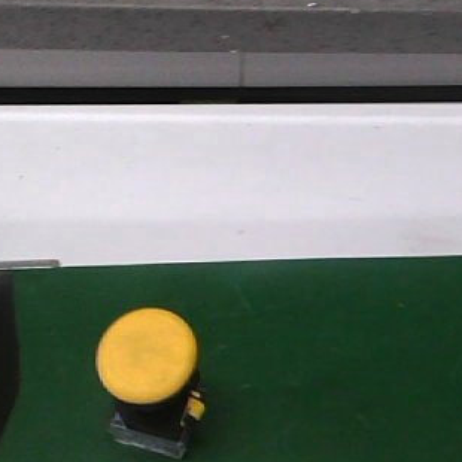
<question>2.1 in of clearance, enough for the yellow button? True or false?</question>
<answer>True</answer>
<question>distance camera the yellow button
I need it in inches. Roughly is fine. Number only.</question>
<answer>11</answer>
